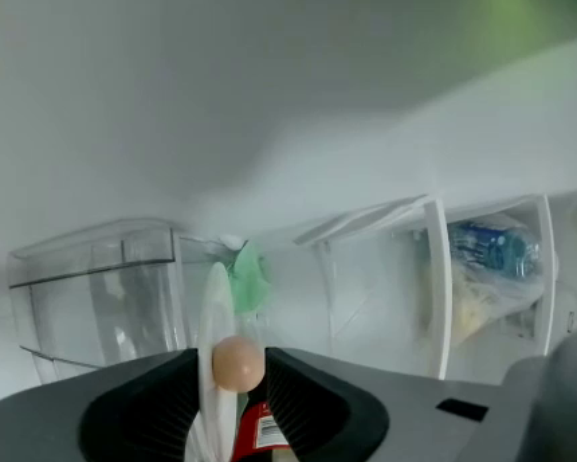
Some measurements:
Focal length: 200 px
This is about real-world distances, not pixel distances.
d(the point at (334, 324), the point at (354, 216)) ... 31.0 centimeters.
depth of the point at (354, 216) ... 16.5 centimeters.
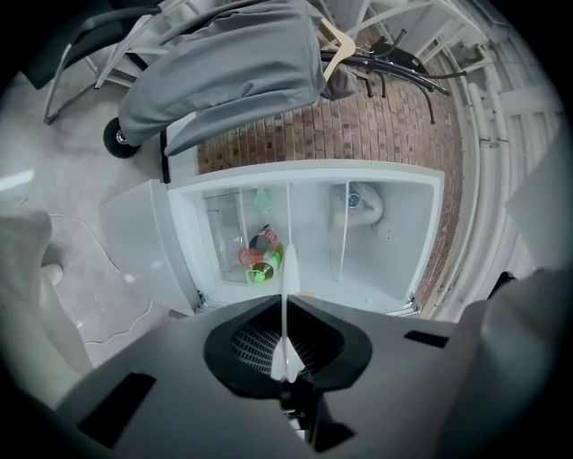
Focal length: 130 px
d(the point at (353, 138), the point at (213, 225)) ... 91.4 centimeters.
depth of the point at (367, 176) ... 27.2 centimeters.
